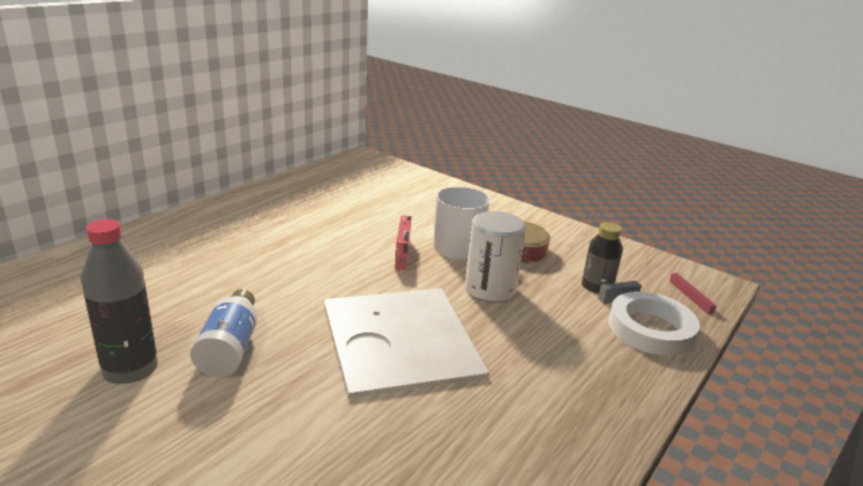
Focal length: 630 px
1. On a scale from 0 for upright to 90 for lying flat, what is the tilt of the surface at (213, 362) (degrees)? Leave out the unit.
0
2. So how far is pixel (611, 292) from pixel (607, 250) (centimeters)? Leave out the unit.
6
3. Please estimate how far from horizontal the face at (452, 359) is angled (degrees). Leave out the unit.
0
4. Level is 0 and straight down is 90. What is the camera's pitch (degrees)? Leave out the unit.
28
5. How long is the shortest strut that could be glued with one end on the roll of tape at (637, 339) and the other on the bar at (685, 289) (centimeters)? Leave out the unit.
5
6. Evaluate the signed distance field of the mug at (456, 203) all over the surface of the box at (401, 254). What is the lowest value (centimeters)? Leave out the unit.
4
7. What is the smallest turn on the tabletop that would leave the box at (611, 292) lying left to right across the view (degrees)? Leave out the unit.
18
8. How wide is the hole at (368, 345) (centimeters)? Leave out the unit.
5
